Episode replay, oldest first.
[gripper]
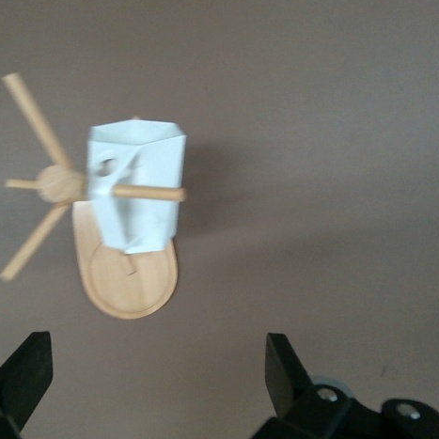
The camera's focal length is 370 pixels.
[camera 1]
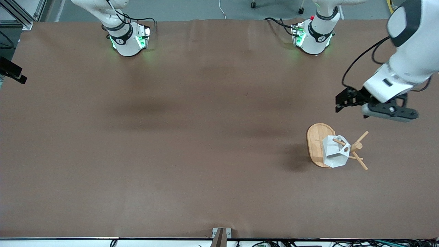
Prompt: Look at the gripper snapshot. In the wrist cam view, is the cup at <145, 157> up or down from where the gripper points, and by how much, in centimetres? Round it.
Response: up by 10

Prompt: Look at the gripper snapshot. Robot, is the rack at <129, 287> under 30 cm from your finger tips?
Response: Nope

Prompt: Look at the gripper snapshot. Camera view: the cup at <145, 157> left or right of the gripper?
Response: left

